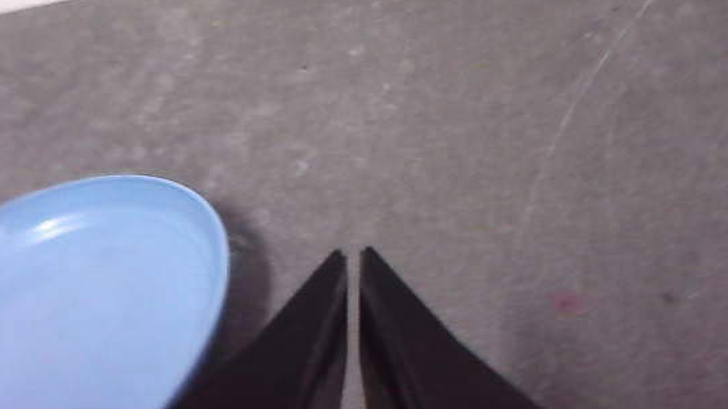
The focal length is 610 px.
- Along the approach direction, how far is the blue plate located at <66, 308> past the fingertips?
1: 14.6cm
2: 20.8cm
- 1
- Find how much the blue plate located at <66, 308> is above or below the end effector axis, per the wrist camera.
1: 12.3cm down
2: 12.3cm up
- 1
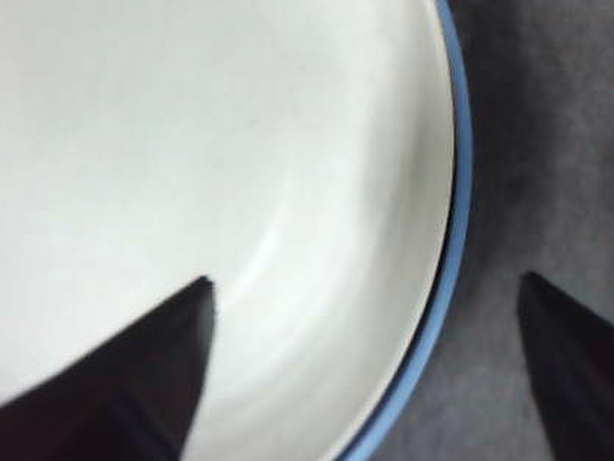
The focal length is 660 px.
- Along the approach direction, how far is the white plate located at <168, 70> past the fingertips?
1: 7.9cm
2: 4.5cm
- 1
- Find how much the white plate located at <168, 70> is above or below the end effector axis, per the wrist camera.
1: 2.2cm up
2: 2.2cm down
- 1
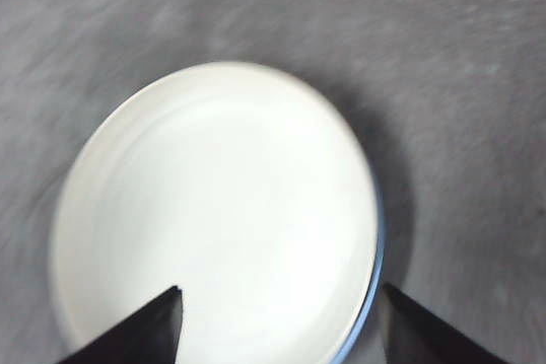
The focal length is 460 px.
- Along the approach direction, how far is the white plate located at <223, 186> past the fingertips?
1: 68.5cm
2: 139.7cm
3: 16.5cm
4: 33.6cm
- 3
